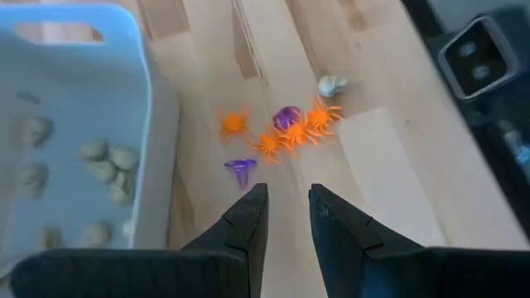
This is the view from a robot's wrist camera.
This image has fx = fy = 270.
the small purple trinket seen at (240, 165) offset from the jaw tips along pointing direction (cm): 9.3
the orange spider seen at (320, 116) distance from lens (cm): 20.9
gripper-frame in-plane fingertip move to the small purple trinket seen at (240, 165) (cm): left by 3.0 and down by 2.5
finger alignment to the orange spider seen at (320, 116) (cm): right by 3.2 and up by 1.0
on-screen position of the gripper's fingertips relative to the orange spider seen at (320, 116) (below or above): below
